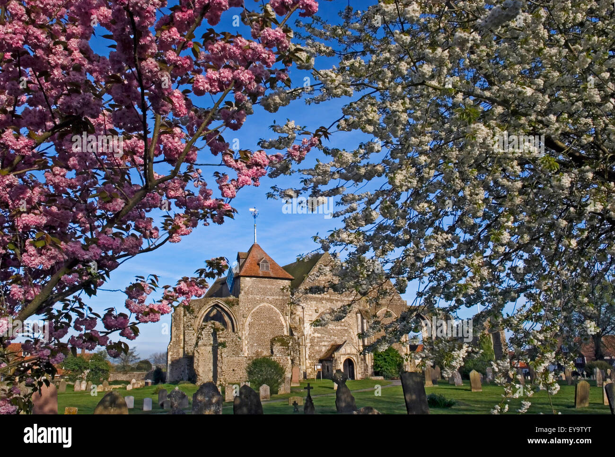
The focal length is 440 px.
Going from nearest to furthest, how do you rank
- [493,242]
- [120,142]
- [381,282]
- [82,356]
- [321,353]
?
[120,142] → [493,242] → [381,282] → [321,353] → [82,356]

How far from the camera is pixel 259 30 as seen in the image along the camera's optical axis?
471 centimetres

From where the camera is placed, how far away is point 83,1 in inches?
172

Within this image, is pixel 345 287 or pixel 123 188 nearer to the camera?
pixel 123 188

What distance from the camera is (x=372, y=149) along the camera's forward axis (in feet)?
20.7

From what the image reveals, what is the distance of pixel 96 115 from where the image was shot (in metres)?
4.49

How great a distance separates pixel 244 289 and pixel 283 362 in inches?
273

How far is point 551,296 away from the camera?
600 centimetres

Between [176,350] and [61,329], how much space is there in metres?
31.5

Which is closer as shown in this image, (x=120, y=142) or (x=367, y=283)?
(x=120, y=142)

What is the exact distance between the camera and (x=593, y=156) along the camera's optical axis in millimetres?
6660

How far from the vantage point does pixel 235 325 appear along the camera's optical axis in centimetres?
3422

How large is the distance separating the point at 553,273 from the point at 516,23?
138 inches

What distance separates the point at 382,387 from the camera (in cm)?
2605

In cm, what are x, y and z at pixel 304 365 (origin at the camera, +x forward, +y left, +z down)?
(3638, 22, 1147)

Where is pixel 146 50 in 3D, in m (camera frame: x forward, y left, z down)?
(4.00, 1.48, -1.63)

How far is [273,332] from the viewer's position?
116 ft

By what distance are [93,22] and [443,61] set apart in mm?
4069

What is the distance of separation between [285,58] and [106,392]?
99.9 ft

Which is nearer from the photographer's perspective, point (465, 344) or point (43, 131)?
point (43, 131)

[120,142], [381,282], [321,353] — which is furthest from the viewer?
[321,353]

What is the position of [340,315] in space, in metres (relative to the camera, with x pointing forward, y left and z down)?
(7.95, -0.61, 1.58)

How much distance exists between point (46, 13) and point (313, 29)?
4.36 metres
